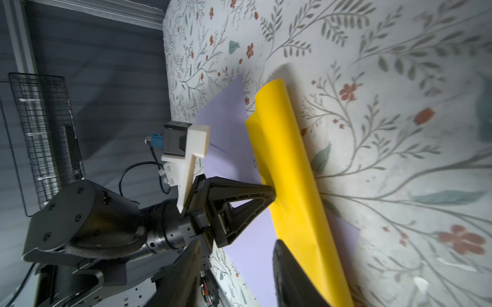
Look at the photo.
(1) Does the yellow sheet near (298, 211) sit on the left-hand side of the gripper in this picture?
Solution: No
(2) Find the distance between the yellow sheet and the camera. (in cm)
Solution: 16.6 cm
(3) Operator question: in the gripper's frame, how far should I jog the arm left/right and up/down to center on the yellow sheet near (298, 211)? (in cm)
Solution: Right: 5.6 cm, down: 3.6 cm
